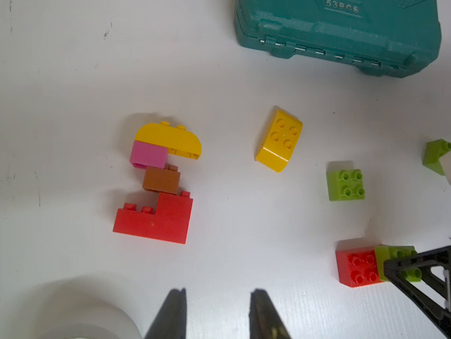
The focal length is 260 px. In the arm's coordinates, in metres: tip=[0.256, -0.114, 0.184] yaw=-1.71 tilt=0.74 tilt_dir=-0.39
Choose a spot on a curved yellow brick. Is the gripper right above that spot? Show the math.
Curved yellow brick: at (181, 143)
Going straight down, the gripper lands at: (180, 253)
Gap right in the image ≈ -0.004 m
Gap up in the image ≈ 0.096 m
Image right, in the arm's axes = (cos(yaw), sin(yaw)) = (cos(-1.71), sin(-1.71)) = (-0.139, -0.990)
Image up, in the arm's axes = (-sin(yaw), cos(yaw)) = (0.990, -0.139)
Move = gap right · image right + gap up · image up = -0.004 · (-0.139, -0.990) + 0.096 · (0.990, -0.139) = (0.096, -0.009) m
New position = tip + move = (0.256, -0.114) + (0.096, -0.009) = (0.352, -0.123) m
Length of the move = √(0.096² + (-0.009)²) = 0.096 m
Lined up (within 0.02 m)? 0.096 ≥ 0.02, so no
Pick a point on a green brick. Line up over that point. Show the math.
Green brick: at (343, 180)
Going straight down, the gripper lands at: (180, 253)
Gap right in the image ≈ 0.171 m
Gap up in the image ≈ 0.068 m
Image right, in the arm's axes = (cos(yaw), sin(yaw)) = (cos(-1.71), sin(-1.71)) = (-0.139, -0.990)
Image up, in the arm's axes = (-sin(yaw), cos(yaw)) = (0.990, -0.139)
Move = gap right · image right + gap up · image up = 0.171 · (-0.139, -0.990) + 0.068 · (0.990, -0.139) = (0.044, -0.179) m
New position = tip + move = (0.256, -0.114) + (0.044, -0.179) = (0.300, -0.293) m
Length of the move = √(0.044² + (-0.179)²) = 0.184 m
Lined up before moving (within 0.02 m)? 0.184 ≥ 0.02, so no
